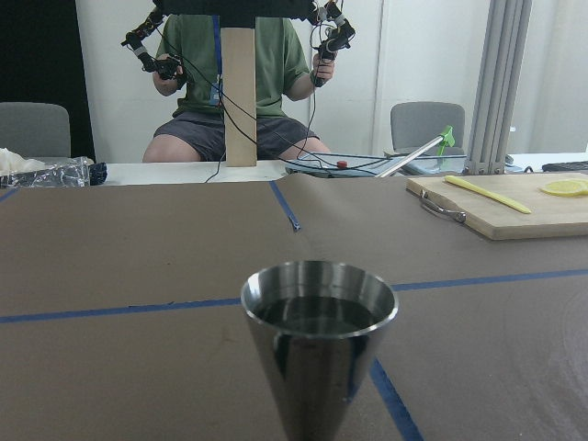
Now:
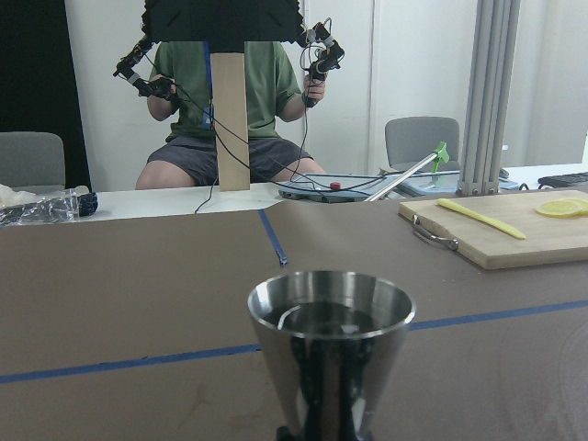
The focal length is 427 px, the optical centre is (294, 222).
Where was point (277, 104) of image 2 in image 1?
[285, 82]
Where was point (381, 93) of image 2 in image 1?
[388, 76]
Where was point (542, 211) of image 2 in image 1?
[547, 190]
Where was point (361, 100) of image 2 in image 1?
[368, 83]
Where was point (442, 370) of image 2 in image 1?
[451, 322]
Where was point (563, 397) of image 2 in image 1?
[564, 347]
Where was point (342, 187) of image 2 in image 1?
[348, 166]
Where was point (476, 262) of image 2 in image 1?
[482, 233]
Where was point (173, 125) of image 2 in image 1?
[180, 100]
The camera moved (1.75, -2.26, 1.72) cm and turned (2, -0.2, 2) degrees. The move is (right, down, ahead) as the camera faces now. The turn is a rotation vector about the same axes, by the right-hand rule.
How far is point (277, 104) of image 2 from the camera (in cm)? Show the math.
Match in image 1: (285, 82)
Lens distortion: small
With the camera's turn undone = (285, 82) rotated by (-2, 0.2, -2) degrees = (282, 99)
Parallax in x = 282 − 277 = 5 px, too small to triangulate
Depth ≈ 172.4 cm
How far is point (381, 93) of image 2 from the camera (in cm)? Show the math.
Match in image 1: (388, 76)
Lens distortion: small
With the camera's turn undone = (388, 76) rotated by (-2, 0.2, -2) degrees = (384, 89)
Parallax in y = 89 − 93 = -4 px, too small to triangulate
Depth ≈ 267.1 cm
